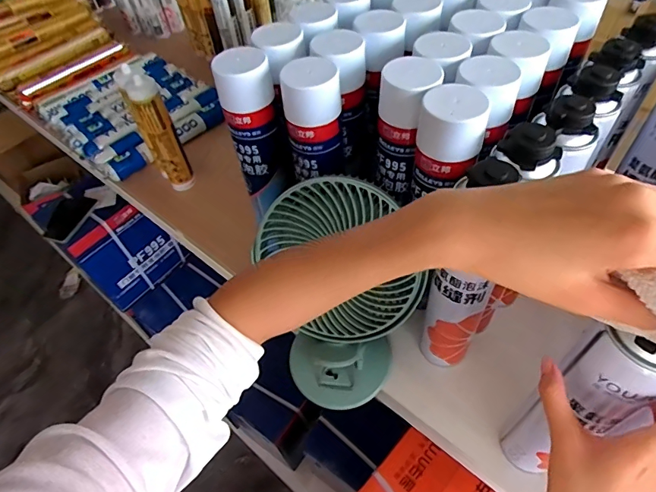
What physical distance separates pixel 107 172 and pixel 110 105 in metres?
0.196

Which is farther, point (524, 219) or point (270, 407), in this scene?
point (270, 407)

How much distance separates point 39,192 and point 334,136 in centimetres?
189.6

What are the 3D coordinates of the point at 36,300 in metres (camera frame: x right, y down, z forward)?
(-1.261, 0.235, 1.846)

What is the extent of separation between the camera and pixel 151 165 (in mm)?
902

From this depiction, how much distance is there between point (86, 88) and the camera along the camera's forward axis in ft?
3.379

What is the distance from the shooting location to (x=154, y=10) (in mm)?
1251

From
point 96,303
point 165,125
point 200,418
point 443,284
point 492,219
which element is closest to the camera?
point 492,219

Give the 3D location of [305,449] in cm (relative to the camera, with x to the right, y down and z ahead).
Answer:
(-5.9, 53.8, 113.1)

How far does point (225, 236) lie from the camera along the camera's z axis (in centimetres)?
114.9

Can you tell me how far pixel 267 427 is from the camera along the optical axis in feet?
4.110

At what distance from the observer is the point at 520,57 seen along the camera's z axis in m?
0.457

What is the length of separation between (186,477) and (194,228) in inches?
33.51

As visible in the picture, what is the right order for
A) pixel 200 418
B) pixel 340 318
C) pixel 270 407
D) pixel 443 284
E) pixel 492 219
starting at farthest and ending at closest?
1. pixel 270 407
2. pixel 340 318
3. pixel 443 284
4. pixel 200 418
5. pixel 492 219

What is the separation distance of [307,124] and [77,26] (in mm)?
940

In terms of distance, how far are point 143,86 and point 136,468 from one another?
609 mm

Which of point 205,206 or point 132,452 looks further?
point 205,206

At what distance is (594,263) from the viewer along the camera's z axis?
0.700 ft

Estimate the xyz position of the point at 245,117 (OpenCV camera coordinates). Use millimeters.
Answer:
(-98, -152, 506)

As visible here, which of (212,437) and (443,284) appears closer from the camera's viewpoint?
(212,437)

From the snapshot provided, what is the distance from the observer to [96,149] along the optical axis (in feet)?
2.939

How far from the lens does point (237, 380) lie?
0.342m

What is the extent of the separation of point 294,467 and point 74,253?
3.023ft
